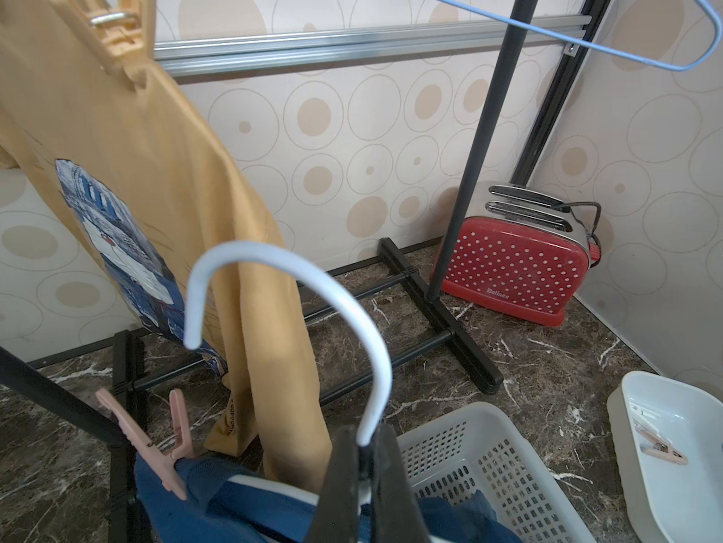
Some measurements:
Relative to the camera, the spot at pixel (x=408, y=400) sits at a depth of 52.7 centimetres.
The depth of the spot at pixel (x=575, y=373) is 57.0 centimetres.
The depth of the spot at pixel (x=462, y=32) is 48.7 centimetres.
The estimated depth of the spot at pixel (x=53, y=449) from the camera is 46.0 centimetres.
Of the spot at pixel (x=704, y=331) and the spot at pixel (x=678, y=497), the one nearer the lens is the spot at pixel (x=678, y=497).
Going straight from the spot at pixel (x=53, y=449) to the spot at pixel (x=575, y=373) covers 87.9 centimetres.
